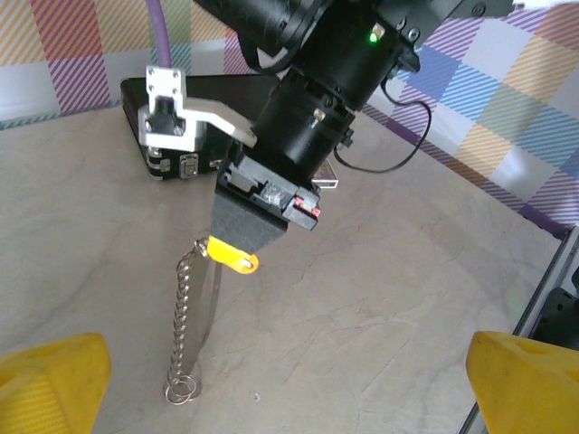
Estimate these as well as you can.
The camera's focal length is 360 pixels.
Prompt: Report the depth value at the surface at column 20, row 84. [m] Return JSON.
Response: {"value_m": 0.54}

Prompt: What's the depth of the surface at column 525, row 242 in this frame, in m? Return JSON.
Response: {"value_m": 0.61}

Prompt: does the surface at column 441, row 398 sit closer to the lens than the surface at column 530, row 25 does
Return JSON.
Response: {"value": true}

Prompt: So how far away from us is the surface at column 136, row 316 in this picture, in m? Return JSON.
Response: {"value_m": 0.38}

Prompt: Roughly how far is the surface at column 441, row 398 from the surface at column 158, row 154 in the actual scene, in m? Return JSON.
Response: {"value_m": 0.46}

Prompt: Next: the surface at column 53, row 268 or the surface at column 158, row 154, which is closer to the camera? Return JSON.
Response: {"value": "surface at column 53, row 268"}

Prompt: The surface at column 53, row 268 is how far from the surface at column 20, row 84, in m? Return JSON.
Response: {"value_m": 0.33}

